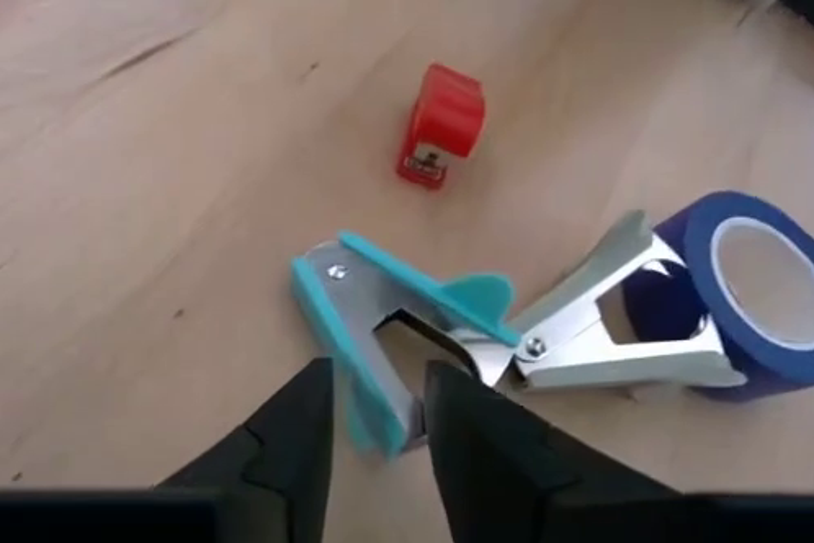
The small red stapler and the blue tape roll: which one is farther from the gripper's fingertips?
The blue tape roll.
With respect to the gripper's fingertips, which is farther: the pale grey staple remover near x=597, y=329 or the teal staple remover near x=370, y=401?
The pale grey staple remover.
